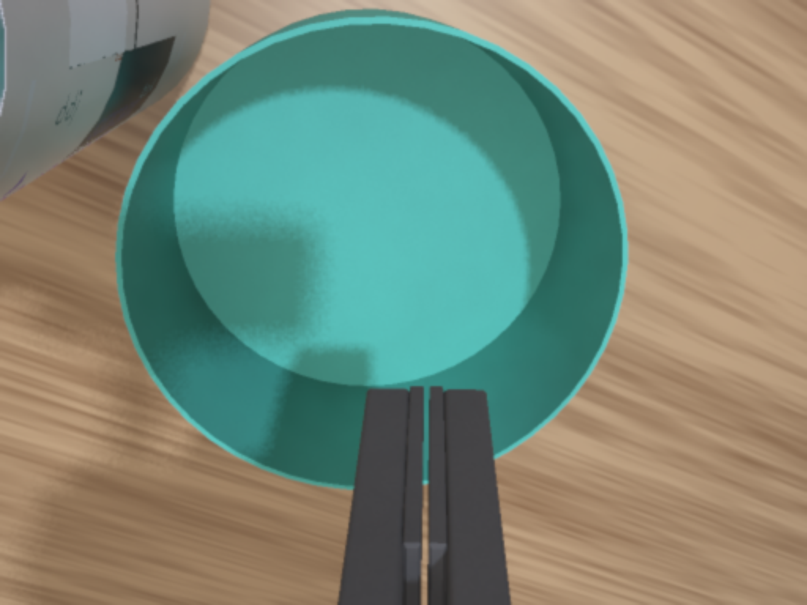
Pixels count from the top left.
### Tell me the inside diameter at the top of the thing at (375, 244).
11.1 centimeters

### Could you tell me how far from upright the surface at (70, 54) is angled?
0°

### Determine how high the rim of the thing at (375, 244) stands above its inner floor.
4.8 centimeters

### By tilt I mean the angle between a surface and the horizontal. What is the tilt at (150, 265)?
90°

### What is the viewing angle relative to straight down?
26°

